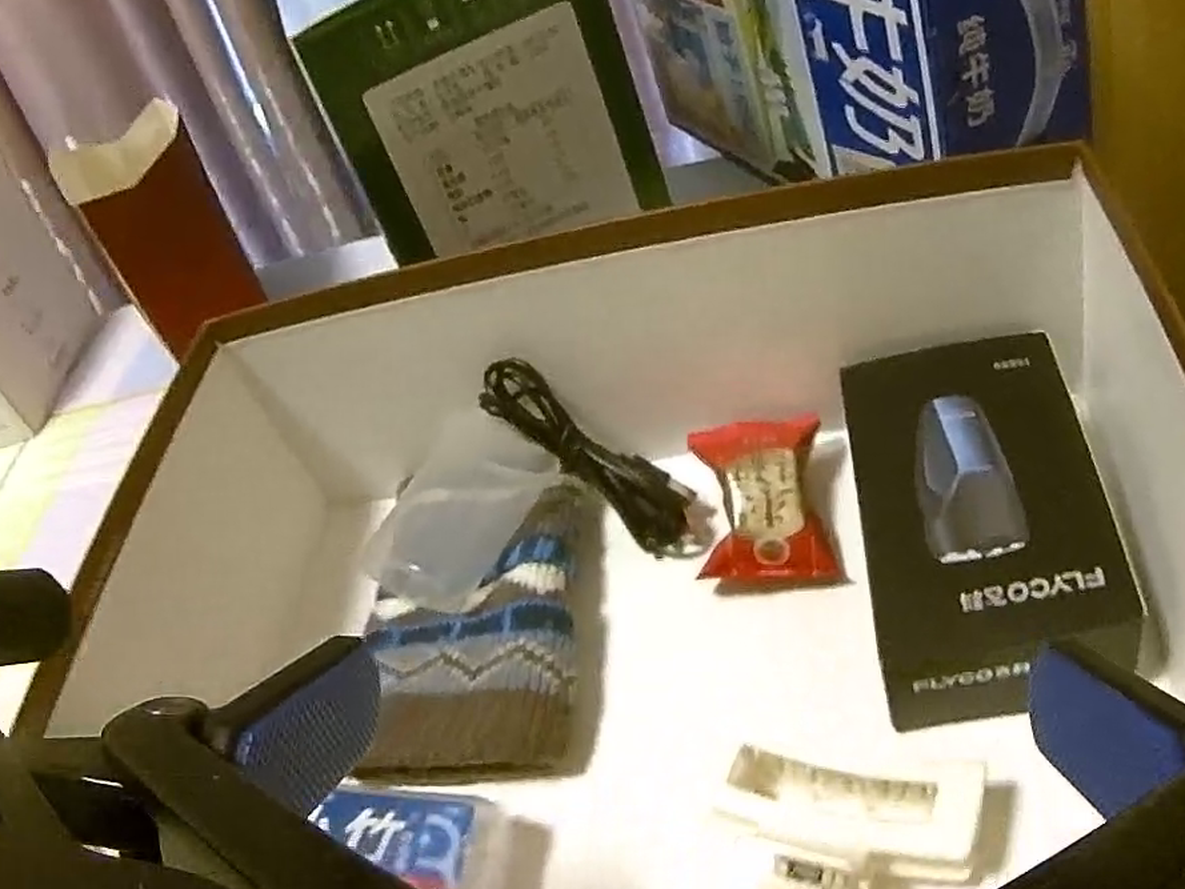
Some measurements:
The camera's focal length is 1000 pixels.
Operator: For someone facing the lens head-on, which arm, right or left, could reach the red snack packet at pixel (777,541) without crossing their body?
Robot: Left.
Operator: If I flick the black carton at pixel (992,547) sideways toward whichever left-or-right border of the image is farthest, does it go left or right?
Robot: Left.
